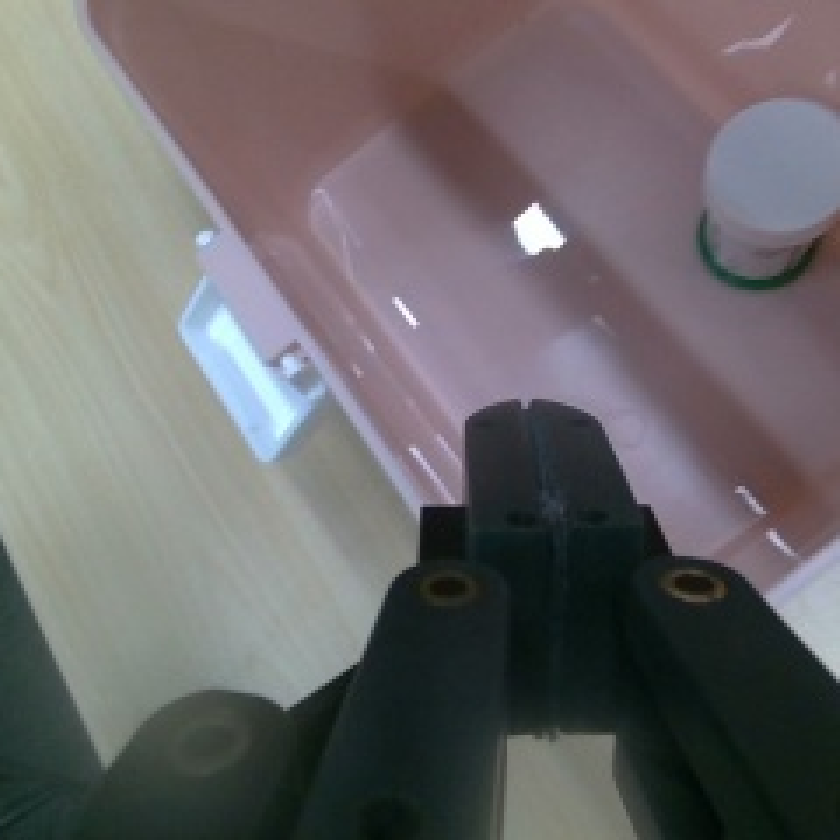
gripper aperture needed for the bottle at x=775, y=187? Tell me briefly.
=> The estimated width of the bottle at x=775, y=187 is 1.6 inches.
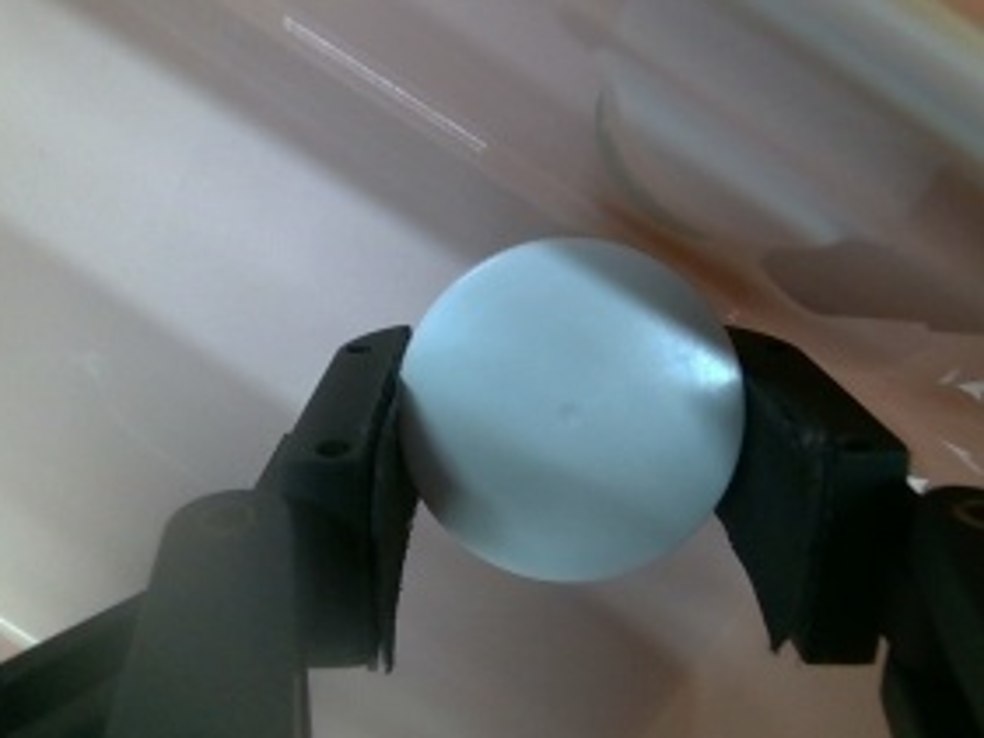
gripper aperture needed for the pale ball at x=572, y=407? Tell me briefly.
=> The estimated width of the pale ball at x=572, y=407 is 1.5 inches.
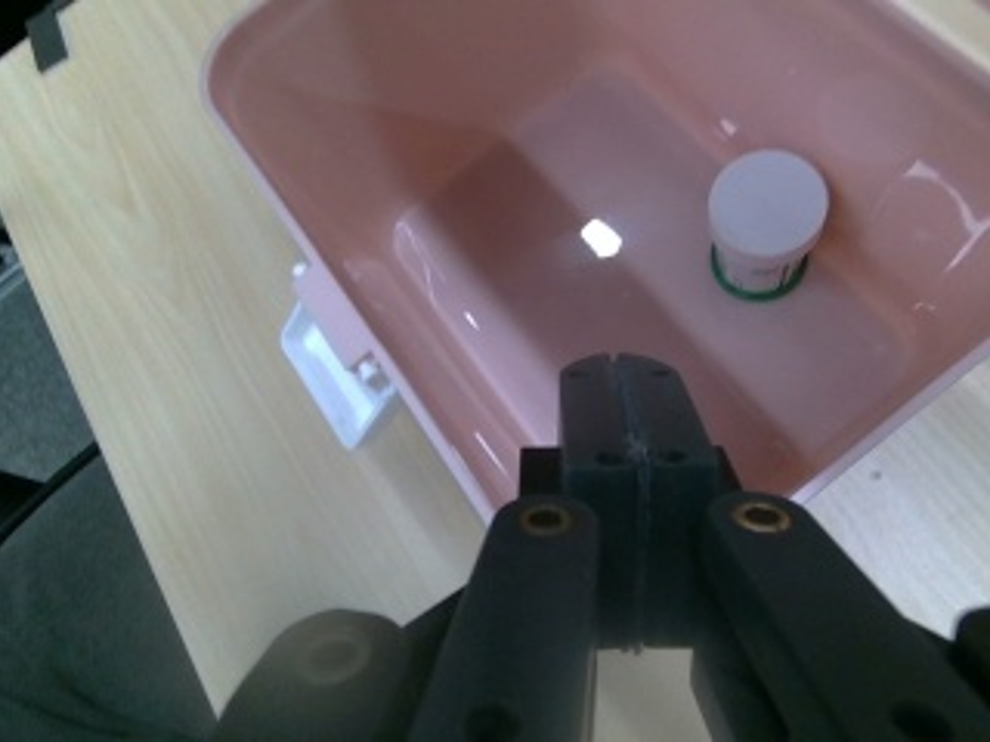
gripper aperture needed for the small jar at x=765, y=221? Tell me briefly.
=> The estimated width of the small jar at x=765, y=221 is 1.5 inches.
